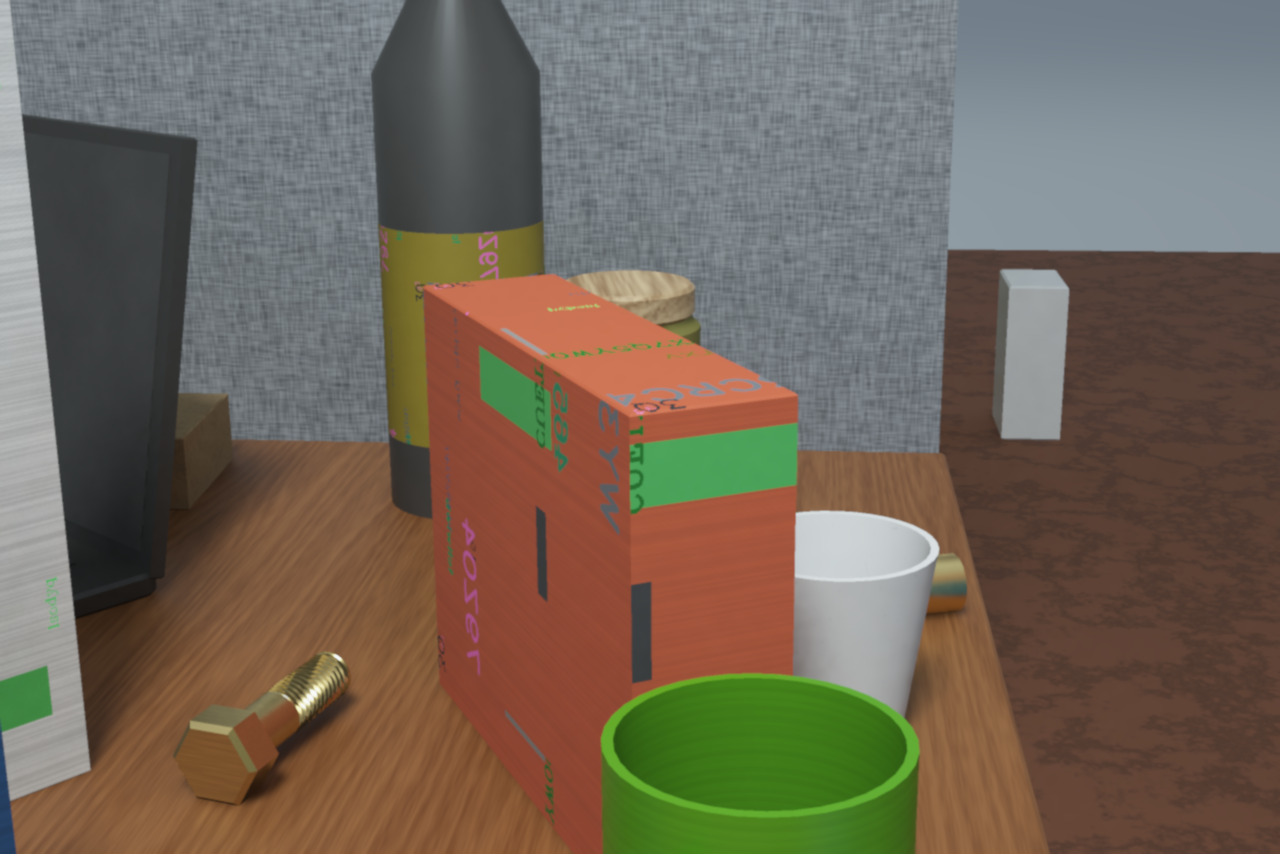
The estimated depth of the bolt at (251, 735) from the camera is 63.1 cm.
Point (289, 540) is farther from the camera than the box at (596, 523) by 36.6 cm.
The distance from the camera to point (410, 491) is 94.0 cm.
